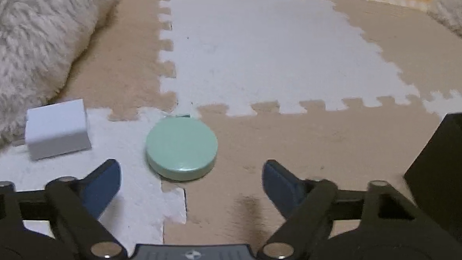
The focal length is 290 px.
> Hey, how would you shift the white block at <56, 129> so it ends up where the mint-green disc at <180, 145> is? Use the camera's left/right, up/down and forward/back.
right 8.6cm, down 1.1cm, forward 1.1cm
> Hey, can you tell me if the mint-green disc is narrower than 10cm?
yes
